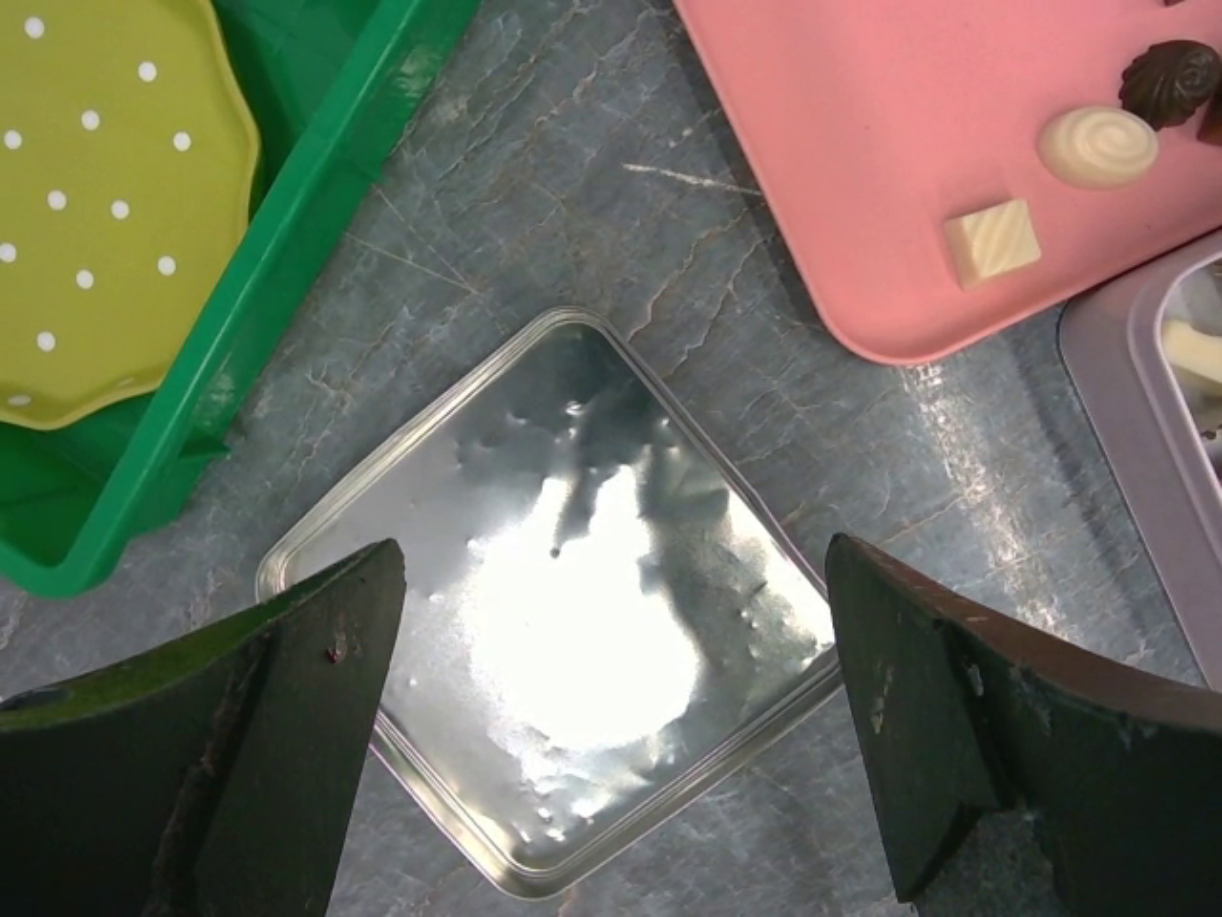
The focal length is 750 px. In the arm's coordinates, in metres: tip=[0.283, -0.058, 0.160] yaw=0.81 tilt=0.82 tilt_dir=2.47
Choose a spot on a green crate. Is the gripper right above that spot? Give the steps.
Green crate: at (138, 469)
Where the gripper would land: (654, 483)
Offset right in the picture ≈ -0.170 m
Offset up in the picture ≈ 0.010 m
Picture right, in the arm's axes = (cos(yaw), sin(yaw)) = (cos(0.81), sin(0.81)) = (0.689, 0.724)
Picture up, in the arm's axes = (-sin(yaw), cos(yaw)) = (-0.724, 0.689)
Move = offset right × picture right + offset up × picture up = -0.170 × (0.689, 0.724) + 0.010 × (-0.724, 0.689) = (-0.124, -0.116) m
Target = tip + move = (0.283, -0.058) + (-0.124, -0.116) = (0.159, -0.174) m
Length of the move = √((-0.124)² + (-0.116)²) = 0.170 m
Lined up (within 0.02 m)? 0.170 ≥ 0.02, so no
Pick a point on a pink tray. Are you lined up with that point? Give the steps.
Pink tray: at (888, 119)
Where the gripper would land: (654, 483)
Offset right in the picture ≈ 0.086 m
Offset up in the picture ≈ 0.136 m
Picture right, in the arm's axes = (cos(yaw), sin(yaw)) = (cos(0.81), sin(0.81)) = (0.689, 0.724)
Picture up, in the arm's axes = (-sin(yaw), cos(yaw)) = (-0.724, 0.689)
Move = offset right × picture right + offset up × picture up = 0.086 × (0.689, 0.724) + 0.136 × (-0.724, 0.689) = (-0.039, 0.156) m
Target = tip + move = (0.283, -0.058) + (-0.039, 0.156) = (0.244, 0.098) m
Length of the move = √((-0.039)² + 0.156²) = 0.161 m
Lined up (within 0.02 m)? 0.161 ≥ 0.02, so no
